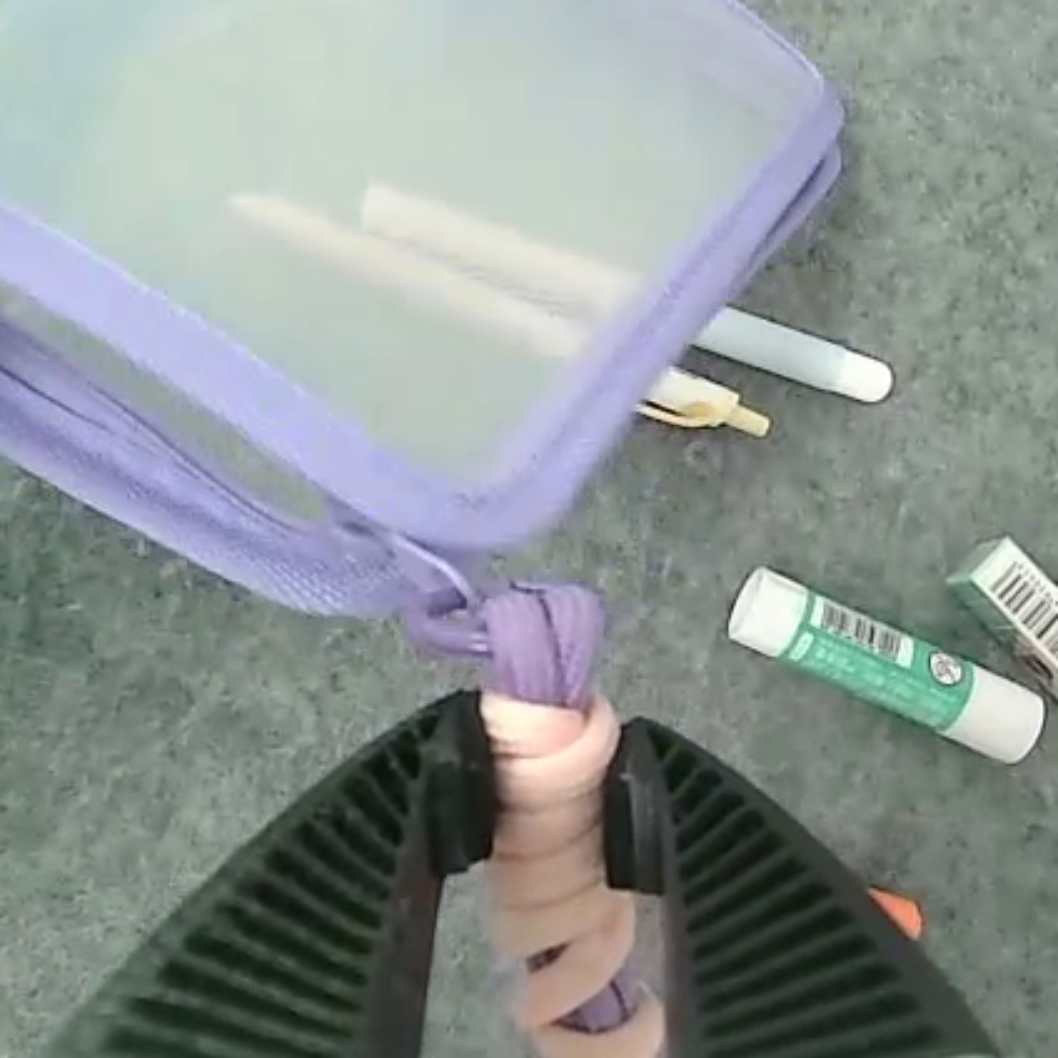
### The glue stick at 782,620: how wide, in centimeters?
Maybe 1.9 centimeters.

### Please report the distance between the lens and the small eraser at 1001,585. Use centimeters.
That's 28.8 centimeters.

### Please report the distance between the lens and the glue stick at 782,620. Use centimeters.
I'd say 27.5 centimeters.

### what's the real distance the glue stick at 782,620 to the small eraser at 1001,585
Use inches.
Straight line: 2.4 inches.

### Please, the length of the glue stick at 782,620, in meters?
Roughly 0.083 meters.

